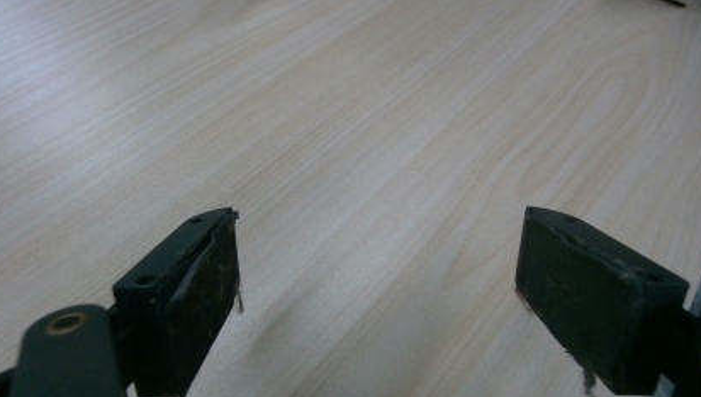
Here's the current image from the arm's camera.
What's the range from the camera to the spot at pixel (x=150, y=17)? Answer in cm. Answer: 21.1 cm
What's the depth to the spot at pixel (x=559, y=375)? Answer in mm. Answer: 108 mm
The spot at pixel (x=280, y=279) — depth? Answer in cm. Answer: 12.3 cm
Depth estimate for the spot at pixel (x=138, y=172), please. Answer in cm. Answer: 14.7 cm
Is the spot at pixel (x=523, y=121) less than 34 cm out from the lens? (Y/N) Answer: Y
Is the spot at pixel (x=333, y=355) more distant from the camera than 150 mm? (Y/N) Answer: N
